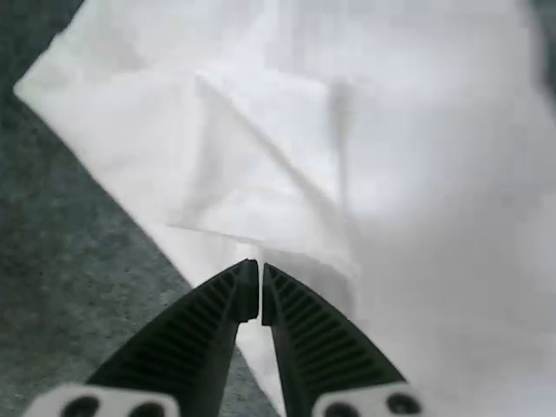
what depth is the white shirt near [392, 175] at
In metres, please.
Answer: Close to 0.137 metres.
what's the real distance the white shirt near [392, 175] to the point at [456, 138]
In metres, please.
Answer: Around 0.024 metres.
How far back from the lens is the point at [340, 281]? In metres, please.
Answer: 0.156 metres or so.
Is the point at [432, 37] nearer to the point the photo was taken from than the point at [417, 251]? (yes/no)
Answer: yes
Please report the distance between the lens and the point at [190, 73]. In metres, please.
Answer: It's roughly 0.124 metres from the lens.
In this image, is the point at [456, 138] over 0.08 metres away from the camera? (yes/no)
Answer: yes
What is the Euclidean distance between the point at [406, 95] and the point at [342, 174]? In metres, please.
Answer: 0.032 metres or so.
